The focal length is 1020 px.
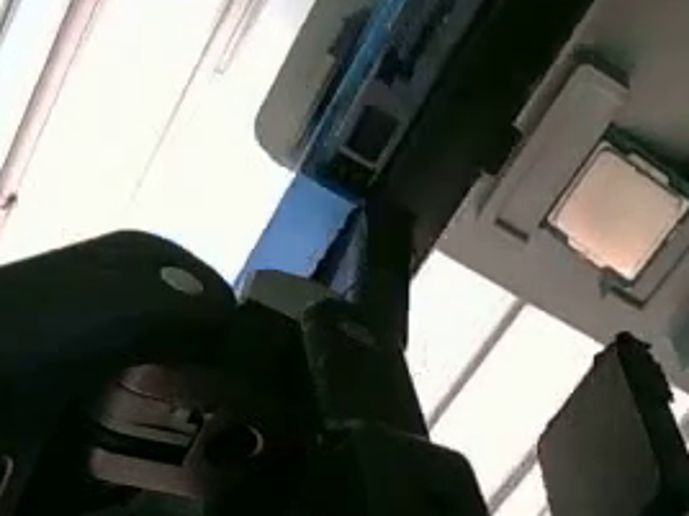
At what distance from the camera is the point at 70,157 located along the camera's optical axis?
0.34 metres

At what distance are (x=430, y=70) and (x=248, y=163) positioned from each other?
0.597 feet

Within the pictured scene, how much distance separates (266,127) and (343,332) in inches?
8.06

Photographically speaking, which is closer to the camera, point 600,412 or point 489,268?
point 600,412

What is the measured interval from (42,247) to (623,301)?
7.59 inches

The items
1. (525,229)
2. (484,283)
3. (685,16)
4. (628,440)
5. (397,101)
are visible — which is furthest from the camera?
(484,283)

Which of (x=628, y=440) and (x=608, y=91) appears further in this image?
(x=608, y=91)

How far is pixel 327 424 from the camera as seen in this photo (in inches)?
3.95

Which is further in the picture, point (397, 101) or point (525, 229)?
point (525, 229)

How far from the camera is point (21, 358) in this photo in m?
0.09

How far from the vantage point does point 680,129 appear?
0.30 meters

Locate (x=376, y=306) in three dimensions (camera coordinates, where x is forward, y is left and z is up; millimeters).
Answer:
(134, -4, -6)

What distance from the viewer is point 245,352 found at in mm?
114

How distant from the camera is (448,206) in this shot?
0.533ft

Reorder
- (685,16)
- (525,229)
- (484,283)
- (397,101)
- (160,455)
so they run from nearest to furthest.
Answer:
(160,455) → (397,101) → (685,16) → (525,229) → (484,283)

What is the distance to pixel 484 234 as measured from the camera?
320 millimetres

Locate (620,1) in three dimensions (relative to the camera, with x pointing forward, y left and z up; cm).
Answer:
(28.8, -7.7, 7.1)

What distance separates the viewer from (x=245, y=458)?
11.0 centimetres

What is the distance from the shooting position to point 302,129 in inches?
12.20

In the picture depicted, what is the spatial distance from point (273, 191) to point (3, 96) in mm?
88

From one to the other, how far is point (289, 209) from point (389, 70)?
0.085 feet

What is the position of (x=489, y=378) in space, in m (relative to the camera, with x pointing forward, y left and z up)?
(0.353, -0.051, -0.042)

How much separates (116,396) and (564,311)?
0.24 metres
